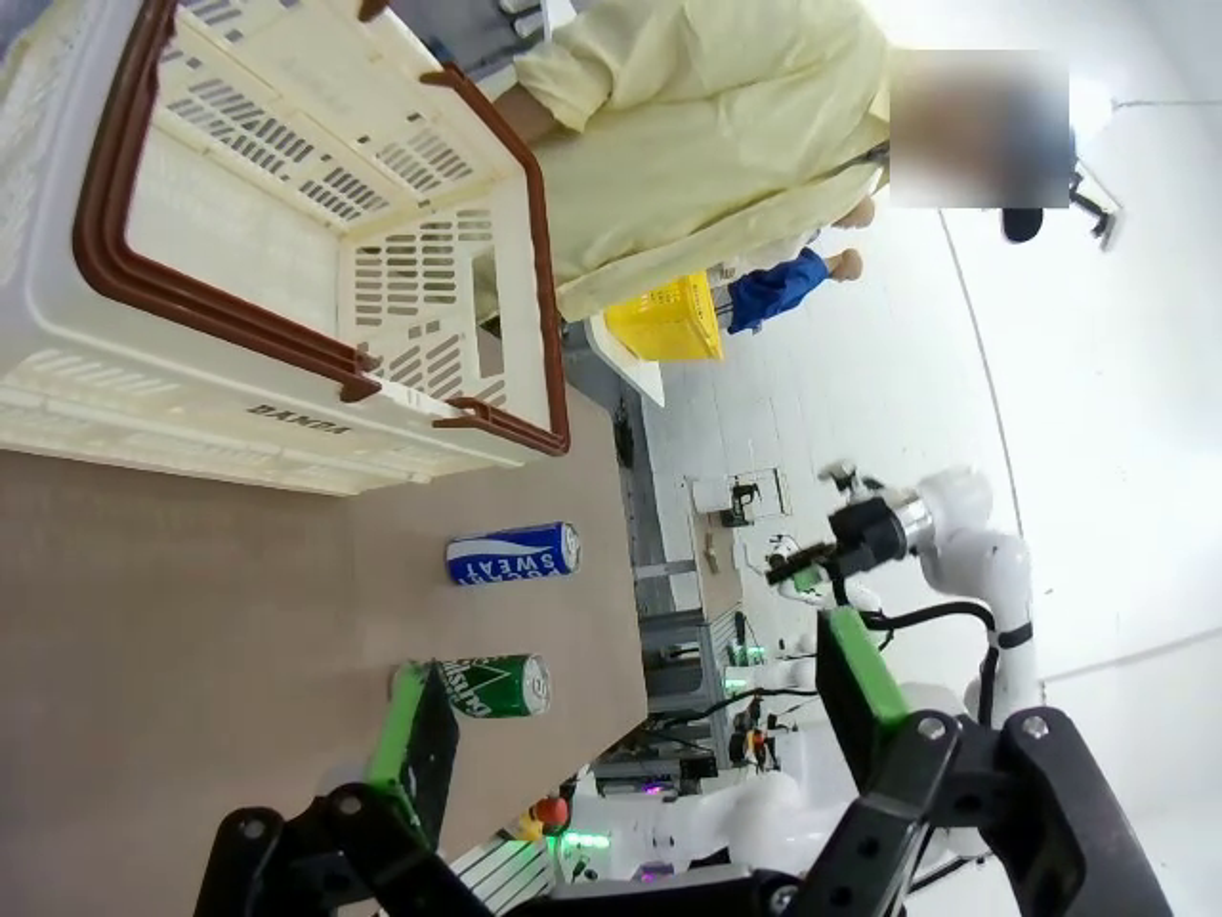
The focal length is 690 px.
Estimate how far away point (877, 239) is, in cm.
431.7
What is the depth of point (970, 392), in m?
4.004
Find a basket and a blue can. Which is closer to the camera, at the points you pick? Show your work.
Basket: at (256, 195), depth ≈ 47.9 cm
Blue can: at (537, 553), depth ≈ 66.8 cm
Comparison: 47.9 < 66.8
Closer: basket
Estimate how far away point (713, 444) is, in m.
4.604
